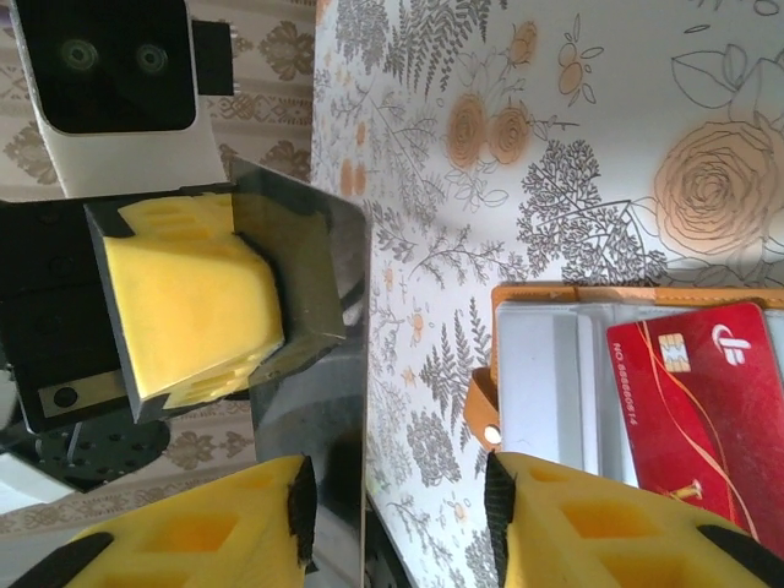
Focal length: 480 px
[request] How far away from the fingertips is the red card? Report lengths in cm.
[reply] 9.4 centimetres
